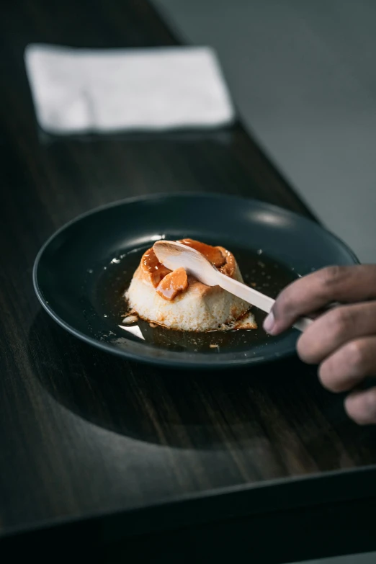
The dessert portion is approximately 0.072 m in width.
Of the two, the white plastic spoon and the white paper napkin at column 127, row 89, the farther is the white paper napkin.
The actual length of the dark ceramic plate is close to 0.202 m.
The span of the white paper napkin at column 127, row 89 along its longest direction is 0.170 m.
